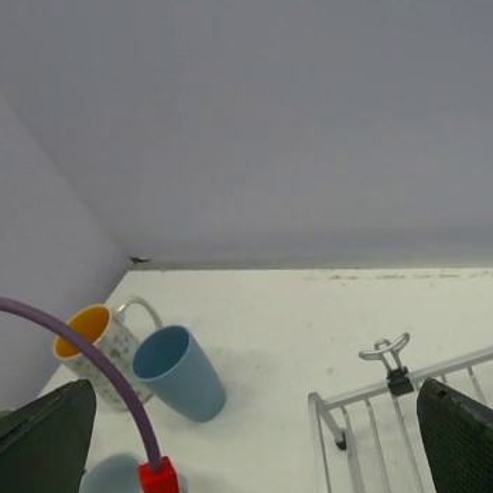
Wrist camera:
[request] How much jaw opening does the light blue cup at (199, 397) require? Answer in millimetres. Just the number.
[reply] 66
